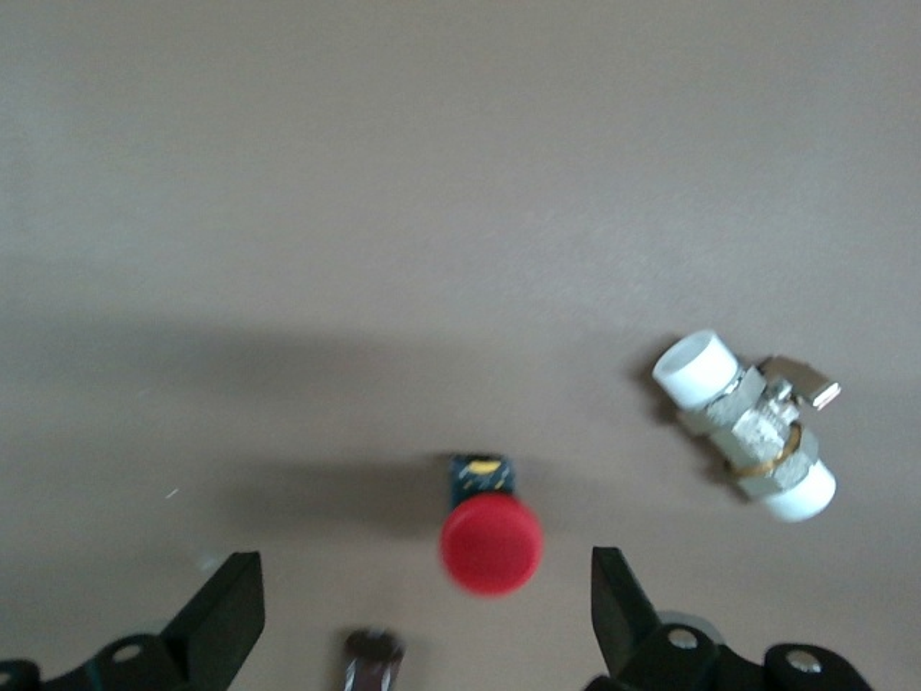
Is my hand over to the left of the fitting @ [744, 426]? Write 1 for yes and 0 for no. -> 1
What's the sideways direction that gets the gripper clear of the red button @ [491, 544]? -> left
